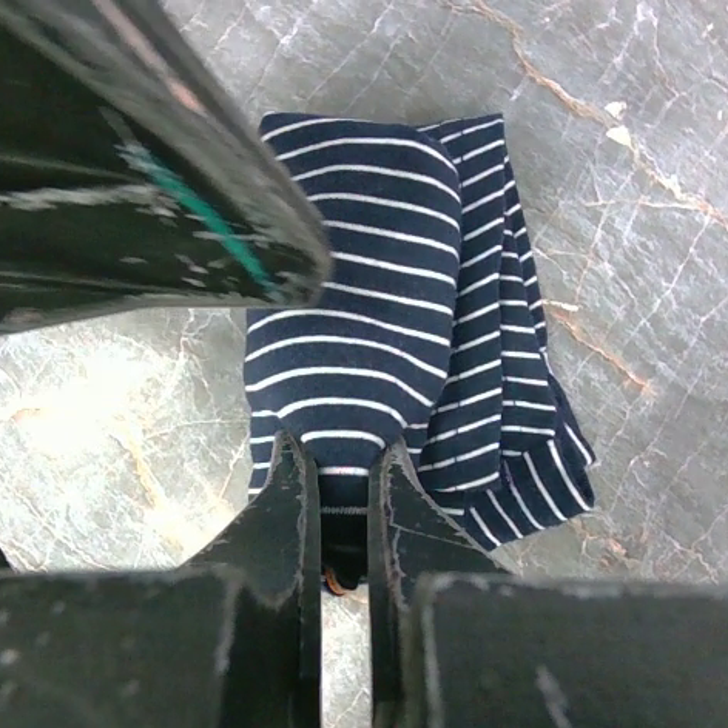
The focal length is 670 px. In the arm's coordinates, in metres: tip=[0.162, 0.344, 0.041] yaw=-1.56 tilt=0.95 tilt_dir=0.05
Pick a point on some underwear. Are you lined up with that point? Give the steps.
Underwear: at (370, 293)
Where the gripper would land if lowered vertically: (358, 440)
Offset right in the picture: about 0.005 m
Offset up in the picture: about 0.032 m
Picture right, in the arm's axes = (cos(yaw), sin(yaw)) = (cos(-1.56), sin(-1.56)) = (0.011, -1.000)
Picture up, in the arm's axes = (-sin(yaw), cos(yaw)) = (1.000, 0.011)
Move = offset right * picture right + offset up * picture up = 0.005 * (0.011, -1.000) + 0.032 * (1.000, 0.011) = (0.032, -0.005) m
New position = tip + move = (0.162, 0.344) + (0.032, -0.005) = (0.194, 0.339) m
Length of the move = sqrt(0.032^2 + (-0.005)^2) = 0.032 m
Lined up (within 0.02 m)? 0.032 >= 0.02, so no
